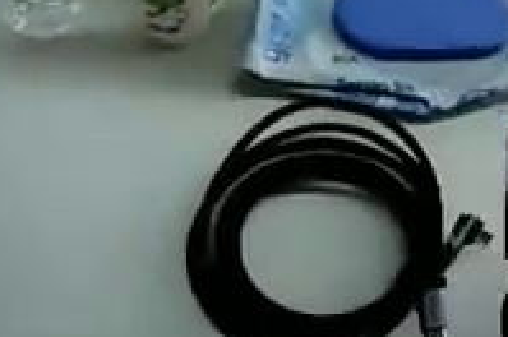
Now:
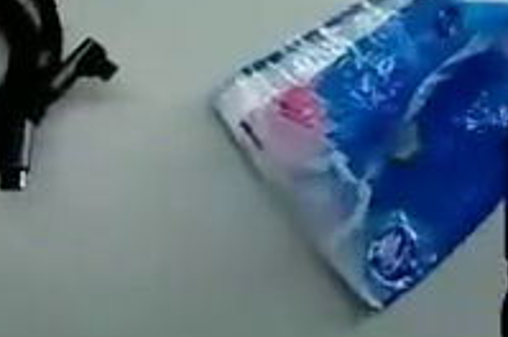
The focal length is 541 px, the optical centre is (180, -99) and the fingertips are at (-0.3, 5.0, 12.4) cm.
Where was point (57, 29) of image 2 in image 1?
[439, 209]
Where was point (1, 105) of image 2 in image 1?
[404, 284]
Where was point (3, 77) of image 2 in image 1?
[404, 259]
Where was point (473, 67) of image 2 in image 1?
out of view
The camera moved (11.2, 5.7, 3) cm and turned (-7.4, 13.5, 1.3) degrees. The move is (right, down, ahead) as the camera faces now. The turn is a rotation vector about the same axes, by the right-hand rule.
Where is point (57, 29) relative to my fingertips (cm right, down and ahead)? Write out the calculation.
In image 1: (439, 209)
Lens distortion: too large to triangulate
Depth ≈ 19.4 cm
Right of the camera ≈ -4.6 cm
Down from the camera ≈ 4.8 cm
From the fingertips = (right, down, depth) - fingertips = (-4.6, 4.8, 19.4) - (-0.3, 5.0, 12.4) = (-4.3, -0.2, 7.0) cm
If I closed now, would that point be between the fingertips? no
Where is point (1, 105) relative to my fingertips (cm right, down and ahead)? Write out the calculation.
In image 1: (404, 284)
Lens distortion: too large to triangulate
Depth ≈ 16.5 cm
Right of the camera ≈ -6.0 cm
Down from the camera ≈ 6.8 cm
From the fingertips = (right, down, depth) - fingertips = (-6.0, 6.8, 16.5) - (-0.3, 5.0, 12.4) = (-5.7, 1.8, 4.1) cm
If I closed now, would that point be between the fingertips? no
